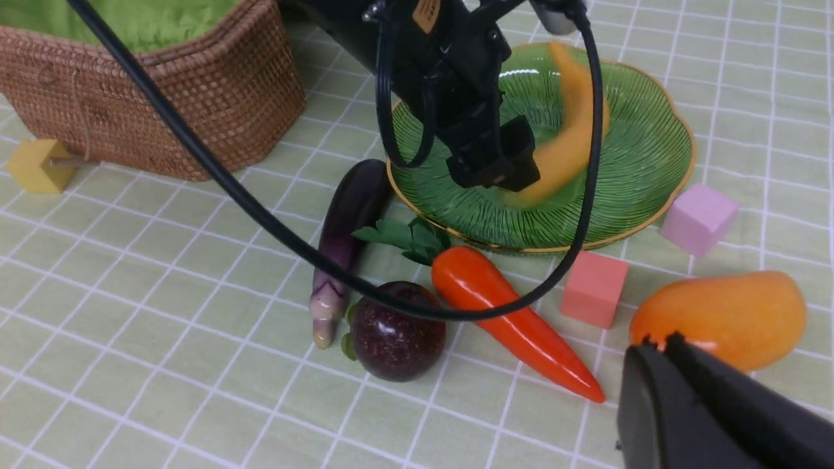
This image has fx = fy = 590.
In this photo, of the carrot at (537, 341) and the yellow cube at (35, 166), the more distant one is the yellow cube.
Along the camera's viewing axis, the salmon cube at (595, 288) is 393 millimetres out.
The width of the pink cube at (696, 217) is 45 millimetres.
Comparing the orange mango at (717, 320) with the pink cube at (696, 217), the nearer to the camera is the orange mango.
